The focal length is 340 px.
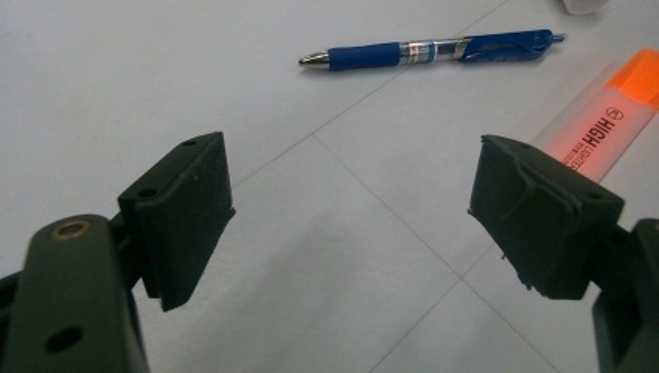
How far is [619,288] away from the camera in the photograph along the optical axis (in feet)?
0.21

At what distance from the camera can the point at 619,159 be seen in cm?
15.7

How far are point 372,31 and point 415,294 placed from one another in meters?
0.15

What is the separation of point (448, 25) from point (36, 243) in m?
0.22

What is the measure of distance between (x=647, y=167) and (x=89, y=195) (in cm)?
25.4

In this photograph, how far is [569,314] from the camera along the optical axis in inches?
4.93

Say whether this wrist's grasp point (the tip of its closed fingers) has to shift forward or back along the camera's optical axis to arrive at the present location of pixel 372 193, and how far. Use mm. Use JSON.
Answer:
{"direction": "forward", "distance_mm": 43}

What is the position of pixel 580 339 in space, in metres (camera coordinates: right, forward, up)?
(0.091, 0.121, -0.055)

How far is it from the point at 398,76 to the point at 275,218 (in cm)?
10.3

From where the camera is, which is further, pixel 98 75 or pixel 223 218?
pixel 98 75

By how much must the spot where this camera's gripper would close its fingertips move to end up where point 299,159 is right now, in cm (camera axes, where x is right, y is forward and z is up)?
(-1.9, 5.2, 0.8)

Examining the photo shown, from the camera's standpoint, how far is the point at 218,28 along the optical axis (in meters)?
0.20

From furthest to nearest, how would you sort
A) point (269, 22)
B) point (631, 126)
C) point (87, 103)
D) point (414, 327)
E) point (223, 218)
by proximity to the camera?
point (269, 22) > point (87, 103) > point (631, 126) > point (414, 327) > point (223, 218)

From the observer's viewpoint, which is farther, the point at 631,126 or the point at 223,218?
the point at 631,126

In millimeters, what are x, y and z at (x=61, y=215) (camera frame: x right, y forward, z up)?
(-117, 146, -12)

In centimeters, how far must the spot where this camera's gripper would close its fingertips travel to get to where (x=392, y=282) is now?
5.2

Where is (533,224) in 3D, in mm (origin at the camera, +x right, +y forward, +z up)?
(48, 79, -9)

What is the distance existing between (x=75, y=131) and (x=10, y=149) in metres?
0.03

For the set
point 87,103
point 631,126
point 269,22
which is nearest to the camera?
point 631,126

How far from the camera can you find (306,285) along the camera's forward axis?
5.18 inches

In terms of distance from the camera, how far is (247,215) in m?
0.15

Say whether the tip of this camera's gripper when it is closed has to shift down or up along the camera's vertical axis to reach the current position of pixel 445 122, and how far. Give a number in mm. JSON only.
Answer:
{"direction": "up", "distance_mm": 28}

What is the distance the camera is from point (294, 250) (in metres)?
0.14

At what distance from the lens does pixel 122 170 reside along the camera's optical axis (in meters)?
0.16

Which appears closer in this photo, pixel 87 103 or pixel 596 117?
pixel 596 117

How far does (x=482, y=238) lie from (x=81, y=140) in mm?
193

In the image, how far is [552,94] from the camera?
17.6 cm
